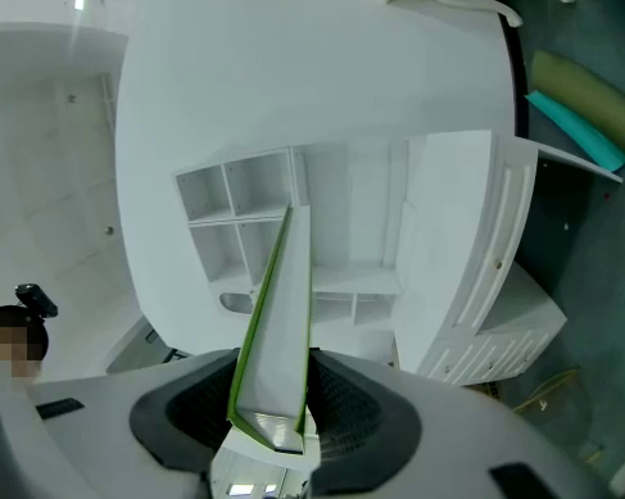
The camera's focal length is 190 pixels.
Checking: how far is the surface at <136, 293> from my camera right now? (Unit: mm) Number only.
1787
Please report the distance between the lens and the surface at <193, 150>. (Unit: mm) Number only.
920
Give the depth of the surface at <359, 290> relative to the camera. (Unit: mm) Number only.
963
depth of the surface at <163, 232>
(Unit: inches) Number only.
48.9
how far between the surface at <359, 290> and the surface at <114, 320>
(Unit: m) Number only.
4.656
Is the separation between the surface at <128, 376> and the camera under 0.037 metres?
no
